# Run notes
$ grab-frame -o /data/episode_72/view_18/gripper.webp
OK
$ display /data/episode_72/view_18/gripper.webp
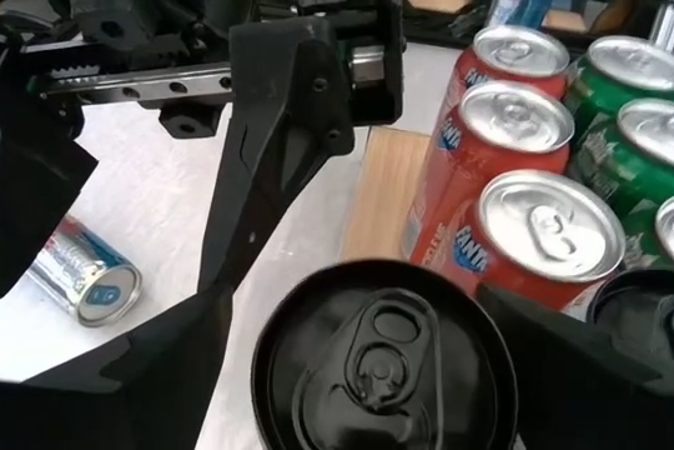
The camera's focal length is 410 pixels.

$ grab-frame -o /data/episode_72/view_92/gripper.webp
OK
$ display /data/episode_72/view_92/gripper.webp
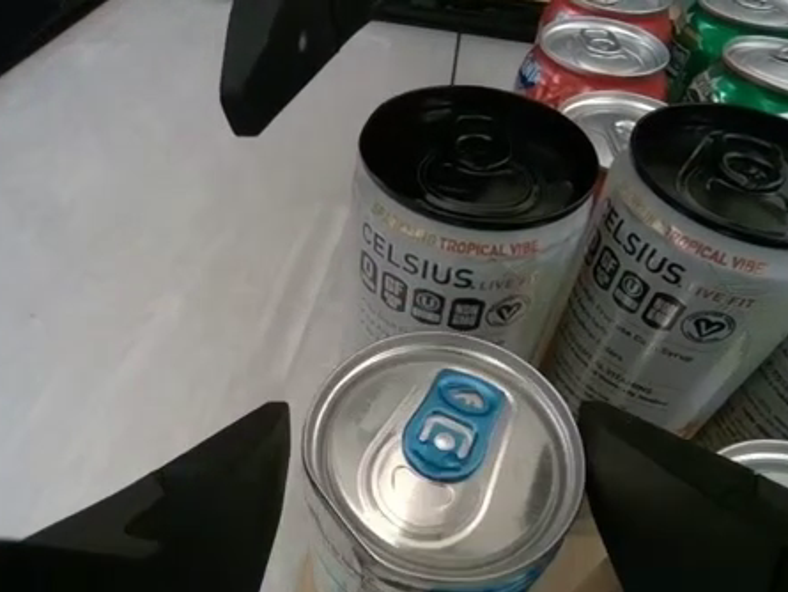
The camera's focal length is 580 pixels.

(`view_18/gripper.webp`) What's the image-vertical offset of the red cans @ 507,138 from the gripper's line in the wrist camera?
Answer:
31 millimetres up
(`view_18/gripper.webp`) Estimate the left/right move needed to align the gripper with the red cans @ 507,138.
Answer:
82 millimetres to the right
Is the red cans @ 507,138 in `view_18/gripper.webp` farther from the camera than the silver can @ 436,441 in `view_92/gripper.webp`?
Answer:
yep
